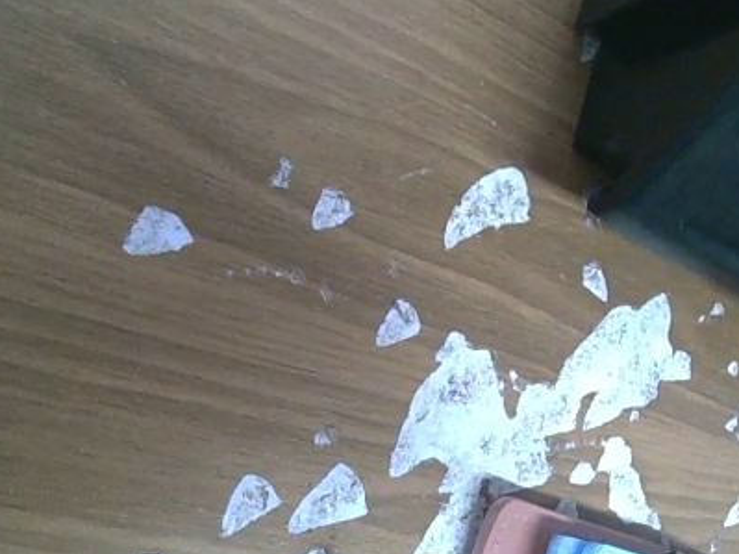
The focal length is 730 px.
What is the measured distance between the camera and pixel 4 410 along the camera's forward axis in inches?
4.60

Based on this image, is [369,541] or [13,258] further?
[369,541]

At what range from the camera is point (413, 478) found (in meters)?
0.151

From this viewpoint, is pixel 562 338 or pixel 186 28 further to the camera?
pixel 562 338

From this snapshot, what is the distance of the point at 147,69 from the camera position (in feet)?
0.433

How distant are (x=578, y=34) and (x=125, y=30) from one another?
0.107m

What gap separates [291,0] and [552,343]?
0.094 meters

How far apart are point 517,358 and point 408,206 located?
4.4 centimetres

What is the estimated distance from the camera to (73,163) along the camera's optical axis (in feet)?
0.410

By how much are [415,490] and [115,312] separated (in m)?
0.071

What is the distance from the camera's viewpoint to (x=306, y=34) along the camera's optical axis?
14.7 centimetres

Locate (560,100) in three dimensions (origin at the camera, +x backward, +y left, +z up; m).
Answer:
(-0.177, -0.046, 0.042)

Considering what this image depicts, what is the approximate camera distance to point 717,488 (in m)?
0.196

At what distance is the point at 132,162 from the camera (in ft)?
0.425

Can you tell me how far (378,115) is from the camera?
153 mm

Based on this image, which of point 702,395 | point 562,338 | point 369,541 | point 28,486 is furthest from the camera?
point 702,395

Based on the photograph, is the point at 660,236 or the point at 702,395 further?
the point at 702,395

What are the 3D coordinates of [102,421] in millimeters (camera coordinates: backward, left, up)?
(-124, 46, -25)

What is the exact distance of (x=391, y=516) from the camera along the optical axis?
0.148 metres

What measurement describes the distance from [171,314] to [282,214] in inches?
1.13

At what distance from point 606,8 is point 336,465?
11.9 cm

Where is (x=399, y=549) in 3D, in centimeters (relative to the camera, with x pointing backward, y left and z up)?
(-14.8, -0.6, -5.7)

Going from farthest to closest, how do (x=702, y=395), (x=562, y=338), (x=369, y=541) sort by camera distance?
1. (x=702, y=395)
2. (x=562, y=338)
3. (x=369, y=541)
